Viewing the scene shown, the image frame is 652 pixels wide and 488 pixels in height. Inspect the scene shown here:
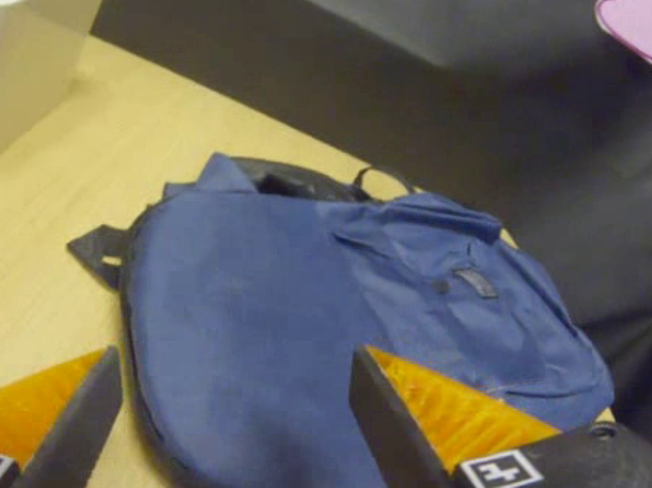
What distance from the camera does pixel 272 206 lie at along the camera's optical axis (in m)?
0.32

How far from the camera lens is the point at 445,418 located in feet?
0.37

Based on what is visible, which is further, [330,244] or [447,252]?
[447,252]

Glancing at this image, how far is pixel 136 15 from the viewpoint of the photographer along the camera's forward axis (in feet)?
1.88

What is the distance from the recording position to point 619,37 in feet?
1.74

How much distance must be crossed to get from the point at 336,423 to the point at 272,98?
552 mm

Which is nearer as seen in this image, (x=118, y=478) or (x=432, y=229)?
(x=118, y=478)

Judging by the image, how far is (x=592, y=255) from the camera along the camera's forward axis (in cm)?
71.9

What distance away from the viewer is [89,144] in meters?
0.35

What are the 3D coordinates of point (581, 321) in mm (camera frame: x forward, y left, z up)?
(766, -463, -167)

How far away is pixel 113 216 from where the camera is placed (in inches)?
11.75

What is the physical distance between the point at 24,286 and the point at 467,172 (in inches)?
24.53

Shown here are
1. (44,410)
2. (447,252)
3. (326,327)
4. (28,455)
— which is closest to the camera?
(28,455)

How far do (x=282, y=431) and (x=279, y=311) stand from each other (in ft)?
0.25

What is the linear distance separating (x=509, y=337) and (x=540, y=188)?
44.5 centimetres

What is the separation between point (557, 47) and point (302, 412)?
0.62 meters

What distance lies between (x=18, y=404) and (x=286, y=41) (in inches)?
23.81

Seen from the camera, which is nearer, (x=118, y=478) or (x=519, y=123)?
(x=118, y=478)

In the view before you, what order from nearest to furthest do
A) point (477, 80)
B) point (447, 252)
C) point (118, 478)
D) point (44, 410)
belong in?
1. point (44, 410)
2. point (118, 478)
3. point (447, 252)
4. point (477, 80)

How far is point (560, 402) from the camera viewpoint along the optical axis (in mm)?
301

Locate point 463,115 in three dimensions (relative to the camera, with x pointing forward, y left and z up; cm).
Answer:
(63.2, -19.8, 19.5)

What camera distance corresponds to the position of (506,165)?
67.7 cm

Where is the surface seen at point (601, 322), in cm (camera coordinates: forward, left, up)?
(75.9, -50.6, -17.4)
